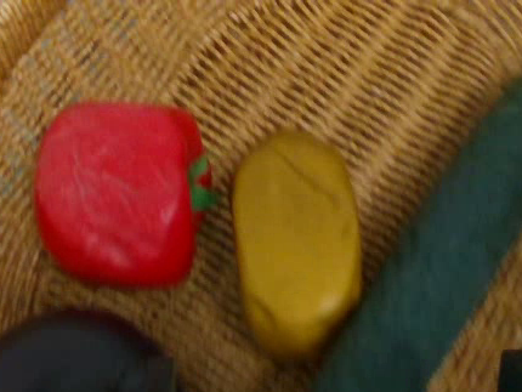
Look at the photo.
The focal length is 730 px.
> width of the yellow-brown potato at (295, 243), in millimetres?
About 47 millimetres.
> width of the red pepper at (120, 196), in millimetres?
About 71 millimetres.
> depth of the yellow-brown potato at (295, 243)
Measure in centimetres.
It's about 27.4 centimetres away.
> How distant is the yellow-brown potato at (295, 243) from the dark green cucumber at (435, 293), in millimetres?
56 millimetres
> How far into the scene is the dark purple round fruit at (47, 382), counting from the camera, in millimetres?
I'd estimate 250 millimetres.
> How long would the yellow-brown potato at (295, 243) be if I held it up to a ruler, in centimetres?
8.8 centimetres.
